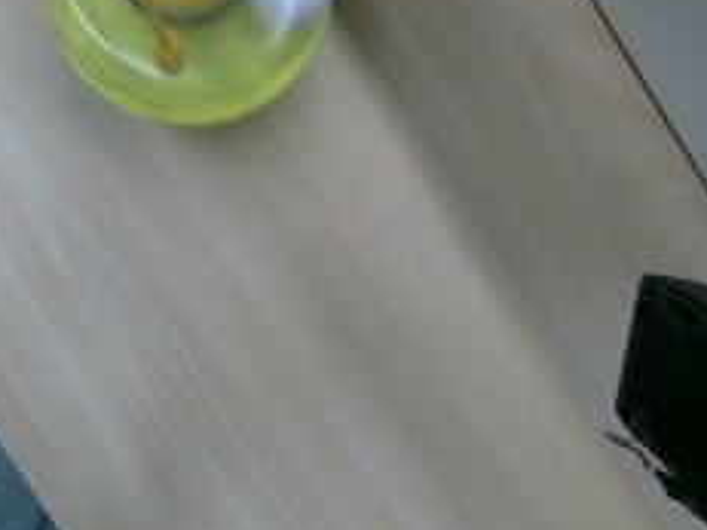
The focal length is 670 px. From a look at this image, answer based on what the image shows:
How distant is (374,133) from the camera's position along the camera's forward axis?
0.801 ft

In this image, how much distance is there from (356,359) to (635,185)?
11.8 cm

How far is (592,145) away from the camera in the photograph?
0.26 meters

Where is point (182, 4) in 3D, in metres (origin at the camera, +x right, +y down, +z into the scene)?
(-0.046, -0.071, 0.174)

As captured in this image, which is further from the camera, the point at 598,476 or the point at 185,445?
the point at 598,476

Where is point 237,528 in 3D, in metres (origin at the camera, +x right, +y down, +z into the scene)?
(-0.044, 0.098, 0.246)

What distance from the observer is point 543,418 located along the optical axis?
26.0 centimetres

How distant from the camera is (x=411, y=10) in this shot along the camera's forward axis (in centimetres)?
24.3

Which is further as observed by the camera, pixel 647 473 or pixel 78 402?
pixel 647 473

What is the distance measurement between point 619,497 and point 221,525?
147 mm

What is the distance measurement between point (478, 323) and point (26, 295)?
16.7 cm

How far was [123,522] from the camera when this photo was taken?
240 mm

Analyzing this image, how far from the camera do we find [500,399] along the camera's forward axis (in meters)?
0.26

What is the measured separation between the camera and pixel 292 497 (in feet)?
0.81

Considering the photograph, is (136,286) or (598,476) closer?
(136,286)

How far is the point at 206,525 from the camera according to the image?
24.4cm

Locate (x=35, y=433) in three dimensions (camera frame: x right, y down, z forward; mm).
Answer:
(-118, 63, 233)

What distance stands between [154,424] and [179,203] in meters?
0.08

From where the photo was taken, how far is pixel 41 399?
23.2cm

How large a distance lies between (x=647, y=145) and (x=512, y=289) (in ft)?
0.23

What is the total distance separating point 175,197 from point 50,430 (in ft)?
0.32
